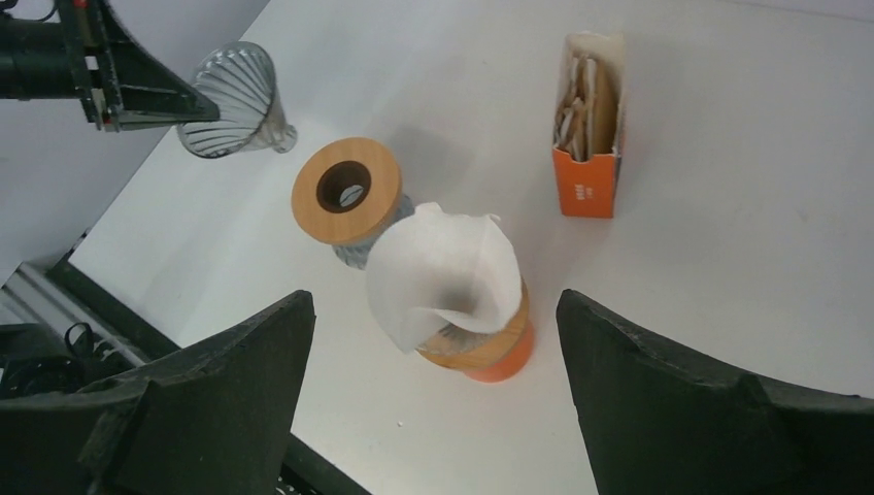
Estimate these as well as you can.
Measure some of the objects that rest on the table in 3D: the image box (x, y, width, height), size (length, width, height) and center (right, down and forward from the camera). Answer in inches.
orange and white box: [552, 33, 73, 186], [5.6, 2.4, 5.0], [6.2, -4.5, 17.9] in

